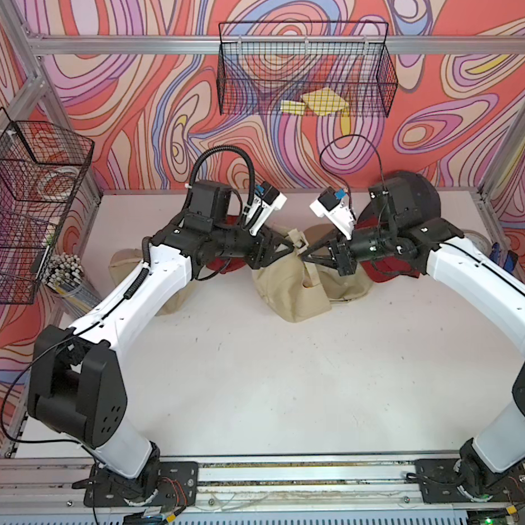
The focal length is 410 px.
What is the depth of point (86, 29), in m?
0.90
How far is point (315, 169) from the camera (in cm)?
122.4
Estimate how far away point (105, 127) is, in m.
1.10
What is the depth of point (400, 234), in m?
0.63
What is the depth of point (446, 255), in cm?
57.3
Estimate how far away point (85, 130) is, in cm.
110.1
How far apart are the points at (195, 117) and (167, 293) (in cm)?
64.7
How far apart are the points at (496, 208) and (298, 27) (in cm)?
79.5
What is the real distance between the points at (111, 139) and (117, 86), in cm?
16.7
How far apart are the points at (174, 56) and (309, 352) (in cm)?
75.2
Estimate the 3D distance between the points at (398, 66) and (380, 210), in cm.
48.9
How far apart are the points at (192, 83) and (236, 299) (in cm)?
54.7
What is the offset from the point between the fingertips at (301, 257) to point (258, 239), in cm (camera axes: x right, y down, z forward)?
-8.0, -3.6, -6.7
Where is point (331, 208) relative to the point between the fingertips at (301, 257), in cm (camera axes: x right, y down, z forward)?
4.6, -8.9, -7.0
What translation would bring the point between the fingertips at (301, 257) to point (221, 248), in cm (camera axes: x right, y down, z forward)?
-14.1, -2.0, -8.0
